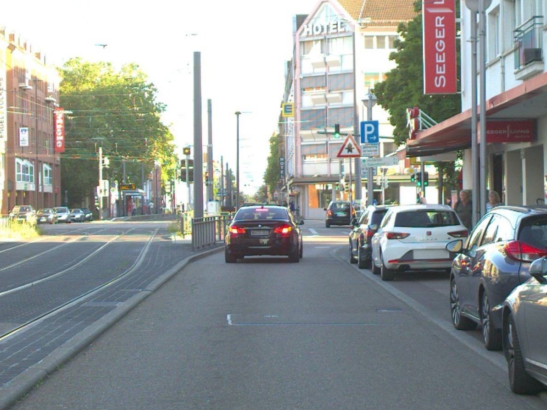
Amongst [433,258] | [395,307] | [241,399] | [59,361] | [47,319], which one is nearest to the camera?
[241,399]

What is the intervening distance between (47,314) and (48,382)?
7.82 meters

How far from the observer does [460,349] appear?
16684mm

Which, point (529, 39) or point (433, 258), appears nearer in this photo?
point (433, 258)

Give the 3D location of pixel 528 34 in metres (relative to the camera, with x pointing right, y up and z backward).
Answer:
(6.74, 4.48, -41.53)

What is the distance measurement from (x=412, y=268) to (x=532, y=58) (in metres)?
11.6

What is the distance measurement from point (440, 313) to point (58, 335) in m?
6.23

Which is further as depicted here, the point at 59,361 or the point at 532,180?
the point at 532,180

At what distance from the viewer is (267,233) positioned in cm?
3912

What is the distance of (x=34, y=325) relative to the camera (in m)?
19.1

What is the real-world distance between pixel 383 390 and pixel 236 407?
1756 mm

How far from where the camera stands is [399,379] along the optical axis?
1386 cm

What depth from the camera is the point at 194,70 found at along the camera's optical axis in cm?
5313

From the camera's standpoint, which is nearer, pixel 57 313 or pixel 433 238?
pixel 57 313

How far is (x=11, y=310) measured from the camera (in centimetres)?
2203

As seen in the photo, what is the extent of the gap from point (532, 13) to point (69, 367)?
28.7 metres

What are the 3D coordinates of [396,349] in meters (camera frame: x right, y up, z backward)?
(1.31, -1.53, -16.68)

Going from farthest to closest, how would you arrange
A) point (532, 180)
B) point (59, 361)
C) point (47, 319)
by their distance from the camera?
point (532, 180), point (47, 319), point (59, 361)

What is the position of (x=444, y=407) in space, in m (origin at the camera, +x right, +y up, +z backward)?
(1.30, -1.53, -11.95)

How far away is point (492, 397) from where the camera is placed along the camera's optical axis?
41.1 ft

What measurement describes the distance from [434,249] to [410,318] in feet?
28.3

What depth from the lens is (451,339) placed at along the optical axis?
59.6ft

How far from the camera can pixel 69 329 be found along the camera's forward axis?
1818 cm
